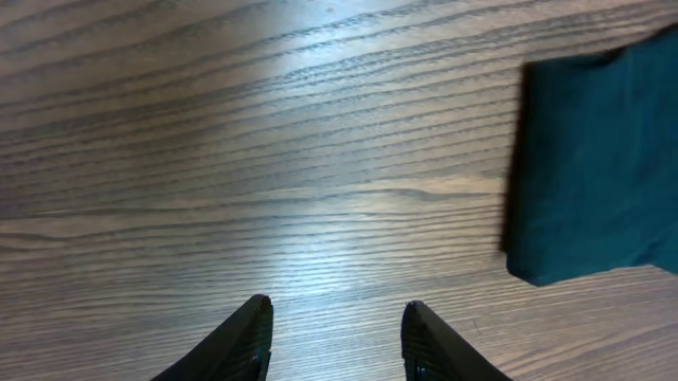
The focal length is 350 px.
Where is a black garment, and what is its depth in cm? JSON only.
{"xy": [599, 159], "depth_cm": 20.0}
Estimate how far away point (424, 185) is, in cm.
20.3
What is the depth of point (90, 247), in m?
0.17
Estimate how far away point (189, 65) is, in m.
0.15
